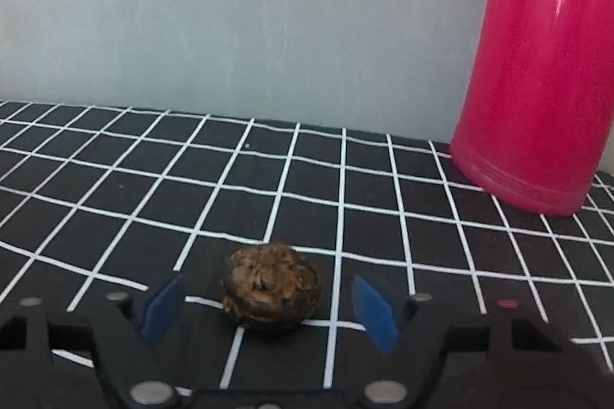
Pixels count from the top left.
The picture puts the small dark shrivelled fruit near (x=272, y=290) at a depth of 157 millimetres.
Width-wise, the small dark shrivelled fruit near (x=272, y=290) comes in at 42 millimetres.
